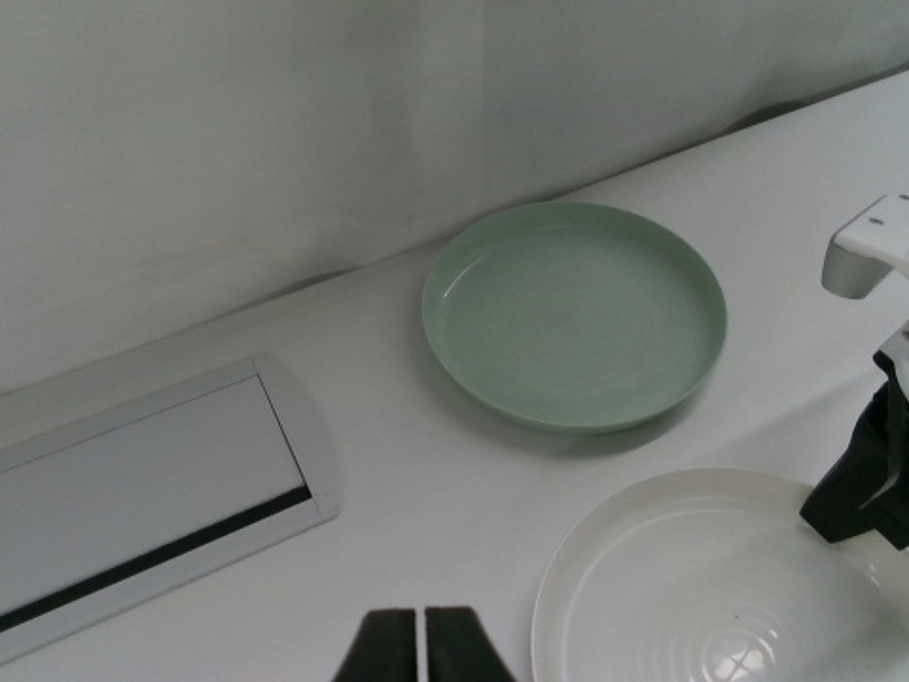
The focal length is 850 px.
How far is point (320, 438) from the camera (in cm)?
51.2
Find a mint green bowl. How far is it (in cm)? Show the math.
Pixel: (576, 305)
Opposite edges: (423, 317), (726, 317)
Span in pixels = 726 - 423 = 303 px
Actual span ~ 18.8 cm
Depth = focal length * actual span / span in pixels = 850 * 18.8 / 303 = 52.7 cm
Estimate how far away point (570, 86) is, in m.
0.55
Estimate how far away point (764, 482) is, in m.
0.46
